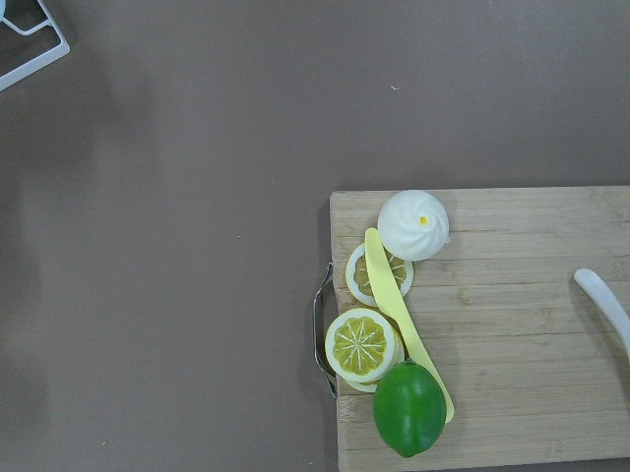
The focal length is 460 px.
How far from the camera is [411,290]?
1.306 feet

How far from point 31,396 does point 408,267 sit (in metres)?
0.34

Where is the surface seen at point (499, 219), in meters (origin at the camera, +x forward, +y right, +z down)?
(0.411, 0.165, -0.017)

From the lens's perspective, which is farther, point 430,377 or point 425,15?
point 425,15

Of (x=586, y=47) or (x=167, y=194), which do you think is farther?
(x=586, y=47)

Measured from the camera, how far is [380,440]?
1.257 ft

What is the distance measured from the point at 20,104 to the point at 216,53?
0.18 m

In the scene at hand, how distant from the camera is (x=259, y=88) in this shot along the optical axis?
1.391 feet

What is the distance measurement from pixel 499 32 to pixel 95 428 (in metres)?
0.51

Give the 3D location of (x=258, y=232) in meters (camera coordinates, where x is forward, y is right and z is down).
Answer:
(0.410, -0.051, -0.006)

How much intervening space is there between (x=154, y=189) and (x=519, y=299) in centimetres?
33.8

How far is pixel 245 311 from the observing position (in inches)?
15.81

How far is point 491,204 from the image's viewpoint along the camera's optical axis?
0.41m

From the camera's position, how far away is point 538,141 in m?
0.43

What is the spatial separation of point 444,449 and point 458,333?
98 millimetres

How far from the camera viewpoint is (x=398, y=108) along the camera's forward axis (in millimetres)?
430

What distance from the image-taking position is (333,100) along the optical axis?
16.80 inches

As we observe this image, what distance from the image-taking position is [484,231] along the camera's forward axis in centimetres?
40.9

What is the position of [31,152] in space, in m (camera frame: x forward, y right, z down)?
(0.406, -0.252, -0.076)

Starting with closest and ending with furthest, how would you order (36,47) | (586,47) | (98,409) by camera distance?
1. (98,409)
2. (36,47)
3. (586,47)

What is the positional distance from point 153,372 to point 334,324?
0.16 metres

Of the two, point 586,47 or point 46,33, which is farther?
point 586,47

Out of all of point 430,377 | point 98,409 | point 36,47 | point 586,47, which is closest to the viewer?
point 430,377
